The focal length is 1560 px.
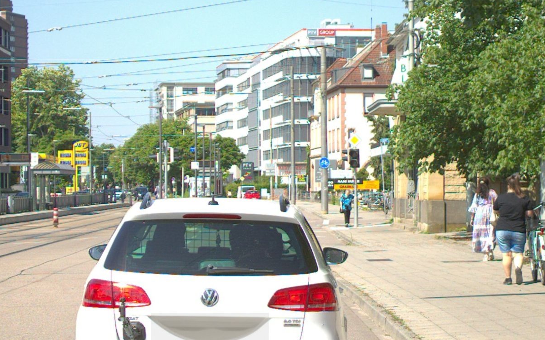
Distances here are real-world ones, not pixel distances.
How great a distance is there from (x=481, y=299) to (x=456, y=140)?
24.5 m

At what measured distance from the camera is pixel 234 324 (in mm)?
8983

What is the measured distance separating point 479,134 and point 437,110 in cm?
135

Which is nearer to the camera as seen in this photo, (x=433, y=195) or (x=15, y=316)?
(x=15, y=316)

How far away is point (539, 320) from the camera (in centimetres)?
1590

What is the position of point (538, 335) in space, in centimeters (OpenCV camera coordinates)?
(244, 151, 1428)

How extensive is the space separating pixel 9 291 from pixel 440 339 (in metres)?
10.0

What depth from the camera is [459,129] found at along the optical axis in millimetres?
44861

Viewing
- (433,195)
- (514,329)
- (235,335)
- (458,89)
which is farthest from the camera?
(433,195)

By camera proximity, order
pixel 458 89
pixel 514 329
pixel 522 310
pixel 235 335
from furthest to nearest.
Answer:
pixel 458 89 > pixel 522 310 > pixel 514 329 > pixel 235 335

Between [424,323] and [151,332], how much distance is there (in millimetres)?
7544

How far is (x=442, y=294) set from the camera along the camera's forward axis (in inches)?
795

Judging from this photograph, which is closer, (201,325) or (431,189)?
(201,325)

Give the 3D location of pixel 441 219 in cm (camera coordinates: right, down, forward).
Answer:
(535, 155, 4940)

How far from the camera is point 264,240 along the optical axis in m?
9.18

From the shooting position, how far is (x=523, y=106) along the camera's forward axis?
30771 millimetres

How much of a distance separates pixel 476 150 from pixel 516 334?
95.4ft

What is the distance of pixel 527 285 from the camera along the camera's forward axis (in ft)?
70.7

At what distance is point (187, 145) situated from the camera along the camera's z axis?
61.3 meters

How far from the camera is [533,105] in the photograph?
3057 centimetres

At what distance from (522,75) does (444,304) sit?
43.6 ft

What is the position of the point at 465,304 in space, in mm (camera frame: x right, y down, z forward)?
(2272, 1571, 18304)

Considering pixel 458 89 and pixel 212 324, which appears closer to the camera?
pixel 212 324
